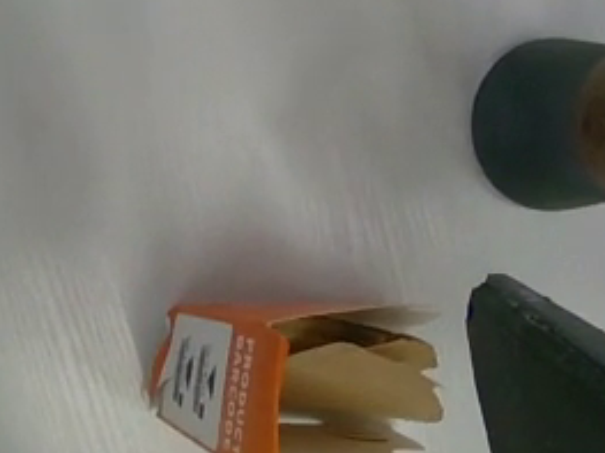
which of the surface at (192, 408) and the surface at (244, 141) does the camera see from farther away
the surface at (244, 141)
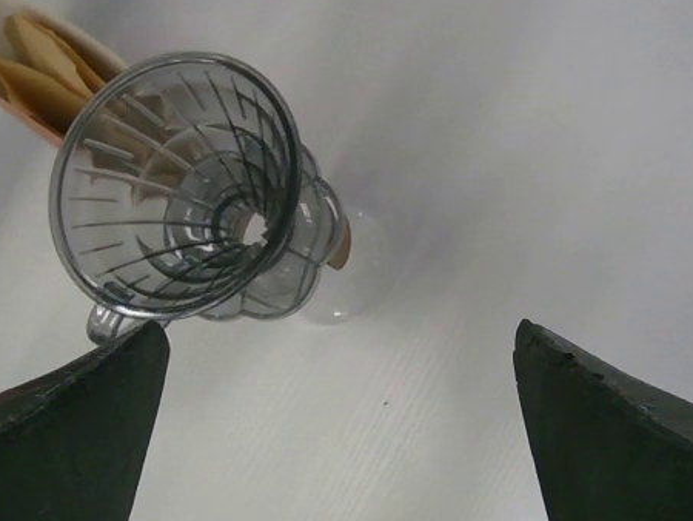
which of the surface at (641, 162) and the surface at (351, 134) does the camera see from farther away
the surface at (351, 134)
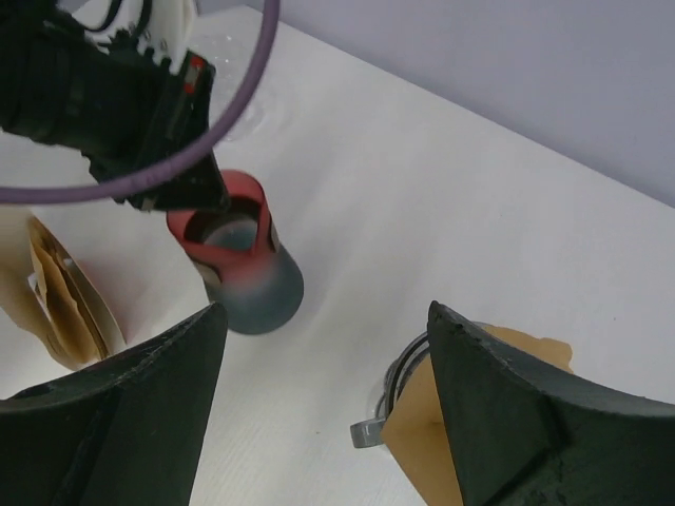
which of the surface at (61, 318) and the surface at (443, 43) does the camera see from farther away
the surface at (443, 43)
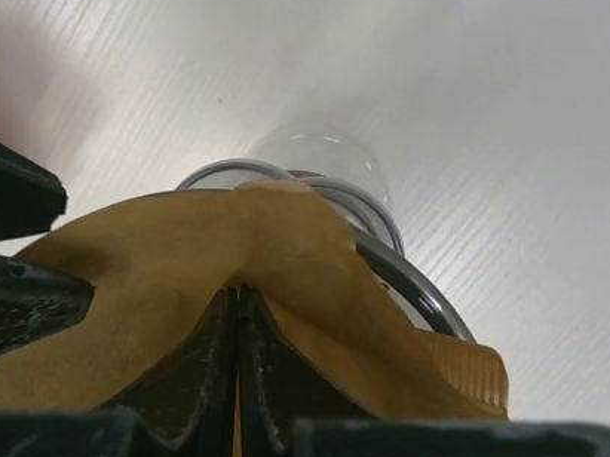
which of the surface at (178, 367) and the surface at (117, 15) does the camera see from farther away
the surface at (117, 15)
